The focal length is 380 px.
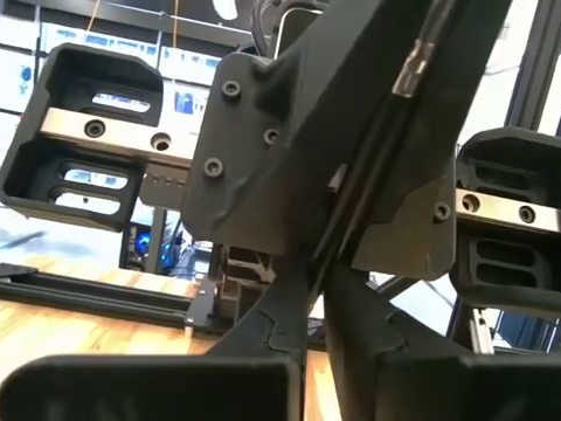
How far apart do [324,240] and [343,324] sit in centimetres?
3.1

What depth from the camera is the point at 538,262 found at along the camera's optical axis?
135 mm

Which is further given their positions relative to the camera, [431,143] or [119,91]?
[119,91]

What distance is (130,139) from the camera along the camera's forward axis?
120mm

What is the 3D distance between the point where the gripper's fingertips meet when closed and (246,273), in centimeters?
3.4

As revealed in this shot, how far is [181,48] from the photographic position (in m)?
4.081

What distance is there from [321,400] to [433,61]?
46.8 centimetres

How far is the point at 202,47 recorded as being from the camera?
4082 millimetres

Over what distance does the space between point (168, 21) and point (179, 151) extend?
4556 mm

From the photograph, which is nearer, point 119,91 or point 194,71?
point 119,91

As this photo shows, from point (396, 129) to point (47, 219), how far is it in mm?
117

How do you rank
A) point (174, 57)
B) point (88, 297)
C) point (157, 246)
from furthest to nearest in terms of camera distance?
point (174, 57) → point (157, 246) → point (88, 297)

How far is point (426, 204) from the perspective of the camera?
11.5cm

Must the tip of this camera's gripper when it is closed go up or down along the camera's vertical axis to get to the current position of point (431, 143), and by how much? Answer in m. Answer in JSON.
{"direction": "up", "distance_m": 0.037}

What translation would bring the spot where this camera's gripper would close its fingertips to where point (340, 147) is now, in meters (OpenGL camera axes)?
(0.004, 0.035, 0.017)

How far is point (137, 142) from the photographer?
0.120m

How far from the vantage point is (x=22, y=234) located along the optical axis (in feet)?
9.785

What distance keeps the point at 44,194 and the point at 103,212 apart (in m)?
0.022

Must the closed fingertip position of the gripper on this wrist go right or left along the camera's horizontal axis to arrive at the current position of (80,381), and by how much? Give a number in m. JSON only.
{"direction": "left", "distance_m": 0.029}

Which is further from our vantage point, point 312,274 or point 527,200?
point 527,200

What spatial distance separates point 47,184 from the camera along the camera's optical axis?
0.425 ft

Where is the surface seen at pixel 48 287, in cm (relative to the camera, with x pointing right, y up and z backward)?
(-37.2, -12.3, -60.2)

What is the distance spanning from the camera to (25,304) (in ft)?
1.799

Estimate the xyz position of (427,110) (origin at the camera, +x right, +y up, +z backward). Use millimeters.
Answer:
(34, 23, -88)

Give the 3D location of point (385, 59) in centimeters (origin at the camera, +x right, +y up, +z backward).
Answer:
(2.2, 3.2, -8.1)

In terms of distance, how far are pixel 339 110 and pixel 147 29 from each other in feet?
15.187

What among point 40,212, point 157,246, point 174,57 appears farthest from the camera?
point 174,57
